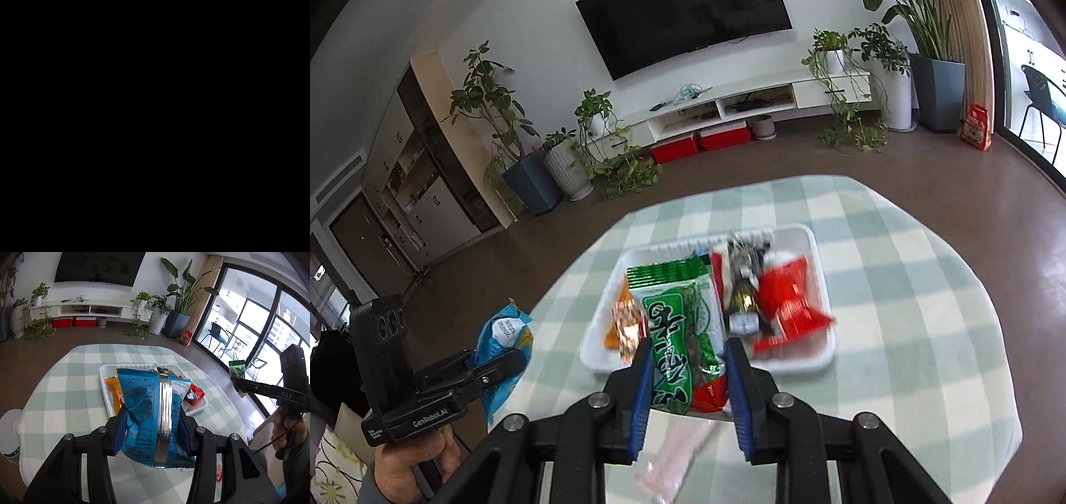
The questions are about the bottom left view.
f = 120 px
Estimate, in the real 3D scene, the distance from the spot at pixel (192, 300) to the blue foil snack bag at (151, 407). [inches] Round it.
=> 99 in
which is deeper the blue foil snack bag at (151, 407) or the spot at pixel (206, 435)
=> the blue foil snack bag at (151, 407)
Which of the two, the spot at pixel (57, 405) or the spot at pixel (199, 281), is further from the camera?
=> the spot at pixel (199, 281)
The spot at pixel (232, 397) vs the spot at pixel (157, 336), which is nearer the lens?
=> the spot at pixel (232, 397)
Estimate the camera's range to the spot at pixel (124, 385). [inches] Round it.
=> 4 in
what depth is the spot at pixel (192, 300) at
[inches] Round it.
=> 76 in
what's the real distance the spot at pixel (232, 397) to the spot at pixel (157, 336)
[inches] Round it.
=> 65 in
